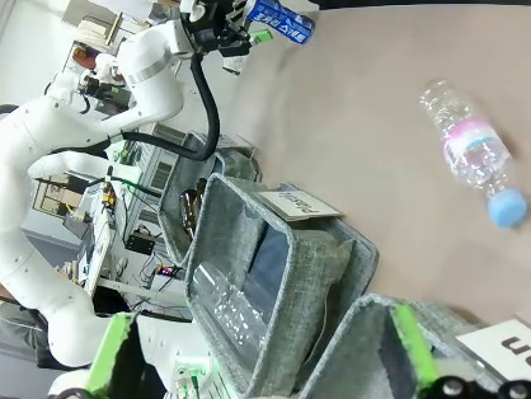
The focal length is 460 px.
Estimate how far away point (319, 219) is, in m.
0.57
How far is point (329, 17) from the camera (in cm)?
77.0
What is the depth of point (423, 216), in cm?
45.6
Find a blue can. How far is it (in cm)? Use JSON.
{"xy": [296, 27], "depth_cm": 80.2}
